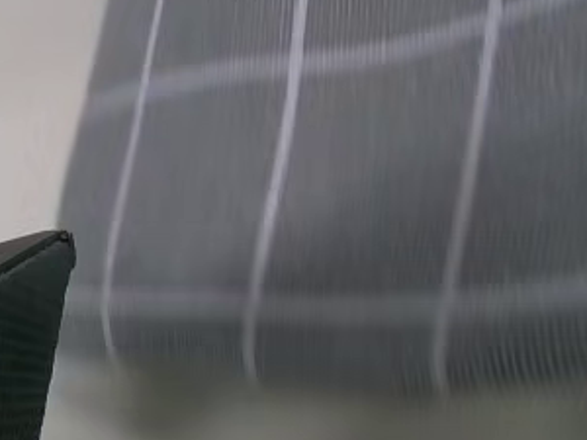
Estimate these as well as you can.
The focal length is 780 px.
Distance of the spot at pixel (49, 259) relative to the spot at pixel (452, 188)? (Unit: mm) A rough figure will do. 48
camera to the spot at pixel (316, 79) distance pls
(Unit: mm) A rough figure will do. 108
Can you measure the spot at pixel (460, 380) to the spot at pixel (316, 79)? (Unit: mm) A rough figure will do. 45
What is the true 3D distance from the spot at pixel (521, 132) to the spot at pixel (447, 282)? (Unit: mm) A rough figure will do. 18
